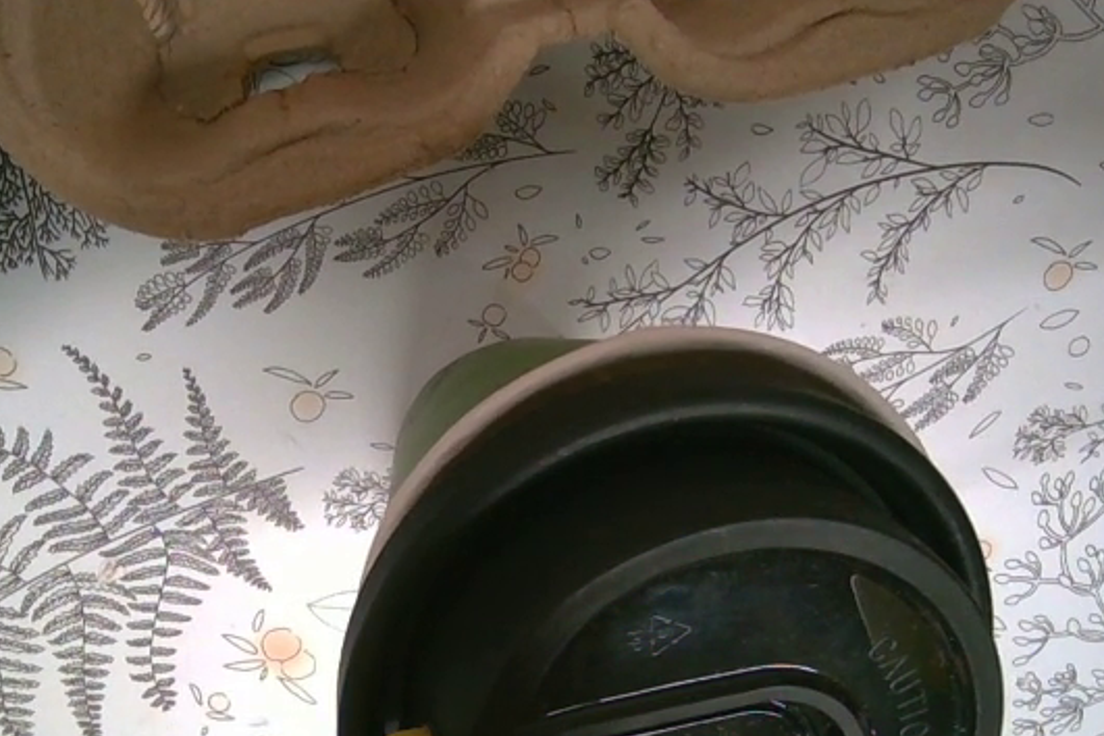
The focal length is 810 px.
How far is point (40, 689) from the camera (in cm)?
21.7
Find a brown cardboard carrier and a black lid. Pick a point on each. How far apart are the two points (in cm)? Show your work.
Brown cardboard carrier: pixel (109, 88), depth: about 16.0 cm
Black lid: pixel (720, 593), depth: about 8.7 cm
Gap in the image plane: about 13.4 cm
Depth gap = 16.0 - 8.7 = 7.3 cm
Straight-line distance = sqrt(gap in the image plane^2 + depth gap^2) = sqrt(13.4^2 + 7.3^2) = 15.3 cm
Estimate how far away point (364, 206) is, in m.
0.194
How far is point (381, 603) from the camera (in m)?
0.091
